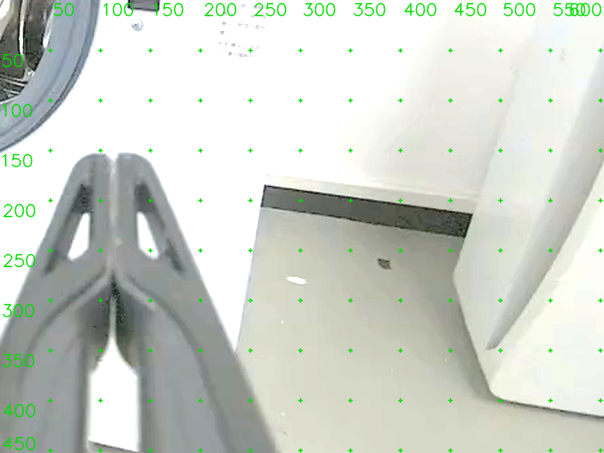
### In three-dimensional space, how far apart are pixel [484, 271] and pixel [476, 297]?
around 1.5 in

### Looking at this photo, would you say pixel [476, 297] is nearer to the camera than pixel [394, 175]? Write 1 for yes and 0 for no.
1

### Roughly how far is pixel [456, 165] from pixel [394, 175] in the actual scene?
around 3.3 in

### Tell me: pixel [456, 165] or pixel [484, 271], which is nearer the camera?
pixel [484, 271]

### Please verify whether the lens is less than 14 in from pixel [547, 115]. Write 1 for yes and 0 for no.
0

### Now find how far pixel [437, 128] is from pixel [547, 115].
around 10.8 in

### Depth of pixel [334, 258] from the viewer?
around 40.6 in

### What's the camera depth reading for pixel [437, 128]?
around 39.8 in

